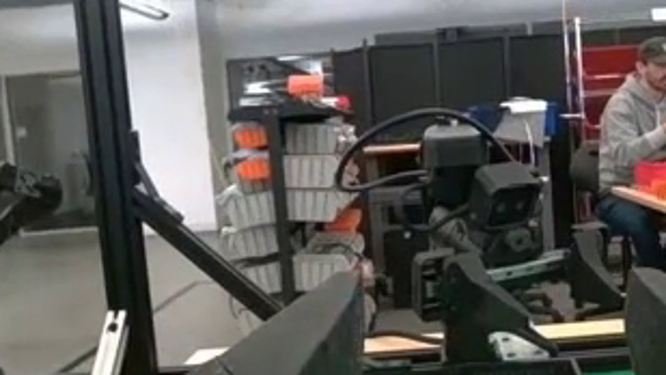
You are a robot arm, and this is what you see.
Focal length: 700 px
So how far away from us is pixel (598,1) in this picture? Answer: Its depth is about 4.45 meters.
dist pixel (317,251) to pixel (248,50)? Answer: Around 2.36 meters.
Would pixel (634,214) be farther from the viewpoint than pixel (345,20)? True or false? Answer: false
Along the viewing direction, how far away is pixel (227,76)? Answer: 4.98 meters.
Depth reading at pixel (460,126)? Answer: 0.63 meters, roughly.
